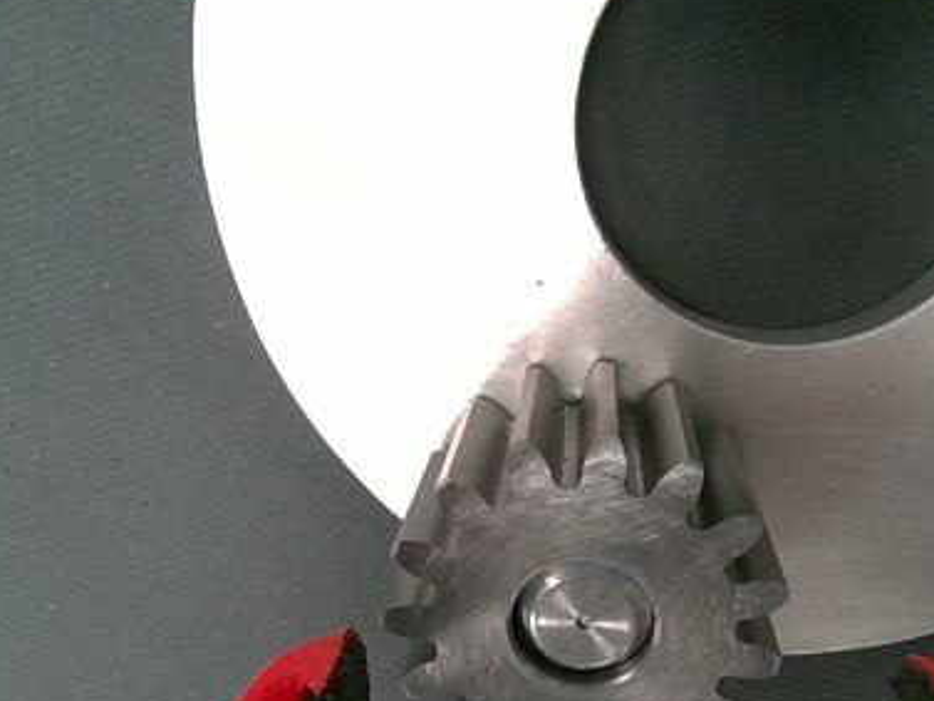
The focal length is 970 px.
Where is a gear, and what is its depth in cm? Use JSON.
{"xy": [583, 551], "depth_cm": 9.7}
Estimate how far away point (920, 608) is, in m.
0.12
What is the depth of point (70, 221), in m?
0.12
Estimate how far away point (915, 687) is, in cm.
9.8
